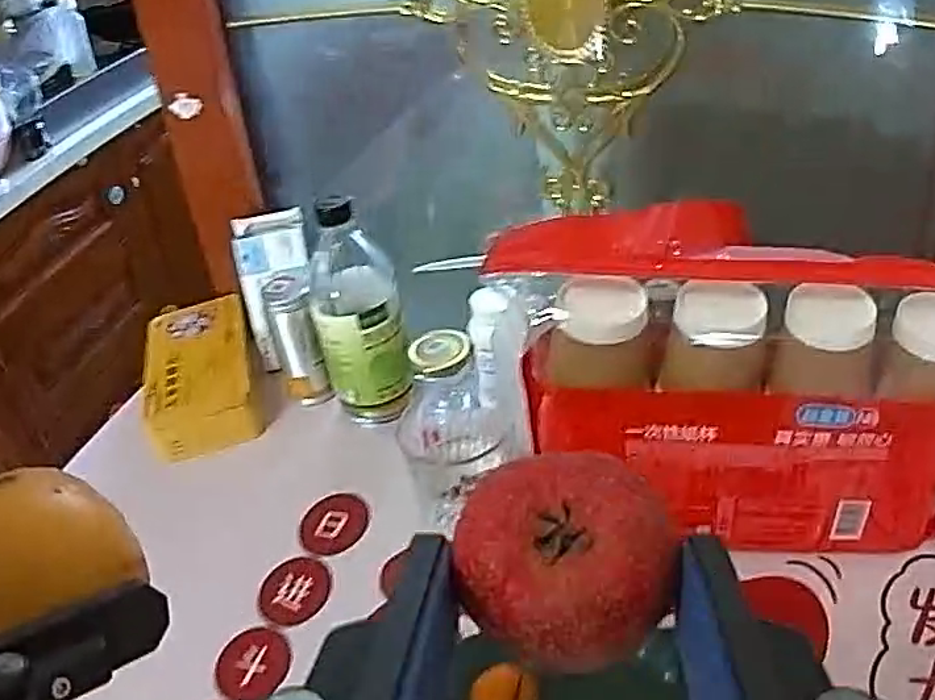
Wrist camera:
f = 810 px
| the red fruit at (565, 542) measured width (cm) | 3.2 |
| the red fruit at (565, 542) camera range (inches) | 4.4 |
